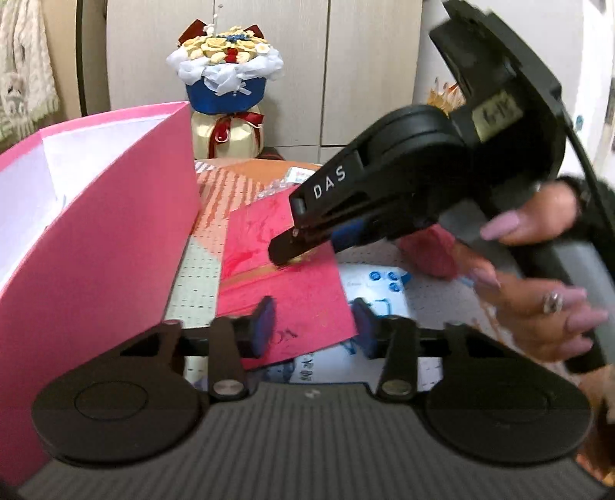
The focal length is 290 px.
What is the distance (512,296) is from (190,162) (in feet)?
0.863

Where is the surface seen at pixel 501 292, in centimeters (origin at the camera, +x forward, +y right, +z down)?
(10.9, 8.8, 2.6)

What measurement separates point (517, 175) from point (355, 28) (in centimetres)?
91.3

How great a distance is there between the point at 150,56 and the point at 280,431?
3.130 ft

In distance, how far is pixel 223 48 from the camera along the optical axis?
19.88 inches

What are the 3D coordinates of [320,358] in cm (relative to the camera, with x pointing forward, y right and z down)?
(14.0, 0.5, 6.3)

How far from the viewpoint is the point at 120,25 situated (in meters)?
0.537

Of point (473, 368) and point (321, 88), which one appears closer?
point (473, 368)

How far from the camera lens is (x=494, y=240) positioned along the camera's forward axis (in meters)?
0.111

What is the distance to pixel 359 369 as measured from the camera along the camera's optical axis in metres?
0.137

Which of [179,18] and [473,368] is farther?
[179,18]

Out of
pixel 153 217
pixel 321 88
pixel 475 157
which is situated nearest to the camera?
pixel 475 157

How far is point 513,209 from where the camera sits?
9.9cm

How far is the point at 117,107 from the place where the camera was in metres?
0.690

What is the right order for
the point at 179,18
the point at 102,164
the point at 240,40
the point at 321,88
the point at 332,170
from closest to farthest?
the point at 332,170, the point at 102,164, the point at 240,40, the point at 179,18, the point at 321,88

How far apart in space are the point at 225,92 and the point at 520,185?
60.8cm

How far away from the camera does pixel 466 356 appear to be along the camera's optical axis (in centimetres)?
6.7

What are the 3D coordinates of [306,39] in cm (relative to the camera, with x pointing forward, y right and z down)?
(73.5, -1.3, -61.0)

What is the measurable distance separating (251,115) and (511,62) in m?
0.673

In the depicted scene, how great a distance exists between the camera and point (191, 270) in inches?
8.46

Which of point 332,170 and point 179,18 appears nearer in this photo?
point 332,170

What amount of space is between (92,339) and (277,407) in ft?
0.294

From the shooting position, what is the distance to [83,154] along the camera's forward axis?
0.227 meters
